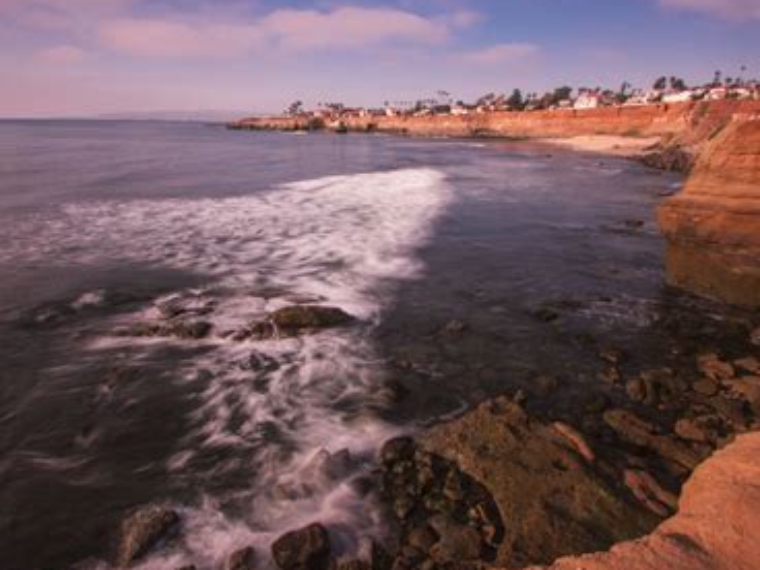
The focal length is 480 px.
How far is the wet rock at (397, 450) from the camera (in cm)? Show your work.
Endpoints: (378, 455), (415, 444)
Actual span ≈ 40.7 cm
Span in the image = √((415 − 378)² + (455 − 444)²) = 39 px
Depth = focal length × actual span / span in the image = 480 × 40.7 / 39 = 500.9 cm
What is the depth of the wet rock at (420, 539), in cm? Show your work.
Endpoints: (406, 537), (438, 537)
Actual span ≈ 26.6 cm
Span in the image = 438 − 406 = 32 px
Depth = focal length × actual span / span in the image = 480 × 26.6 / 32 = 399.0 cm
